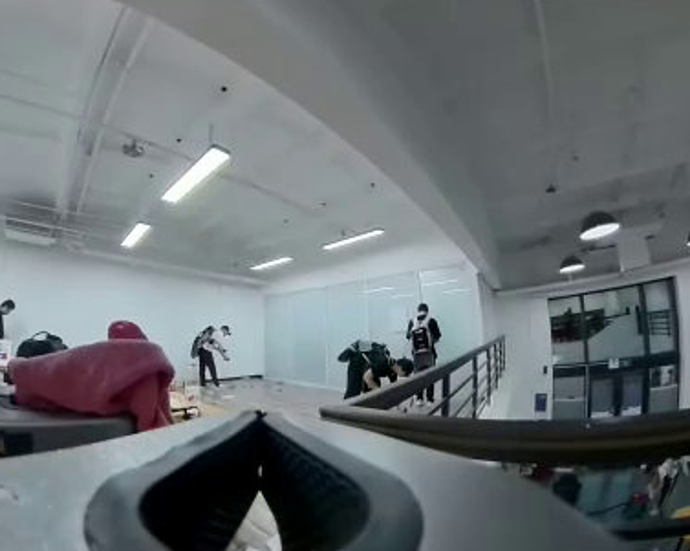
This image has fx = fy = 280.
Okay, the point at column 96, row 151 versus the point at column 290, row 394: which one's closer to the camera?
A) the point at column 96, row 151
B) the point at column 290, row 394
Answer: A
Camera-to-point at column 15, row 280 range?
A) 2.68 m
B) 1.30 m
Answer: A
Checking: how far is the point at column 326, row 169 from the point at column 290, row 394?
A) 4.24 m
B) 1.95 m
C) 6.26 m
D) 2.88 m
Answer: A
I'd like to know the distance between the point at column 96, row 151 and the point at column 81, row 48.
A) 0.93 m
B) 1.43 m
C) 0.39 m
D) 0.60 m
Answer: B
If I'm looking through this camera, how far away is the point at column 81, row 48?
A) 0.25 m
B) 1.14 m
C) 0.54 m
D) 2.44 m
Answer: B
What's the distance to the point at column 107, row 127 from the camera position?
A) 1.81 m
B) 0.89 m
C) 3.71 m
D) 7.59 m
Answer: A
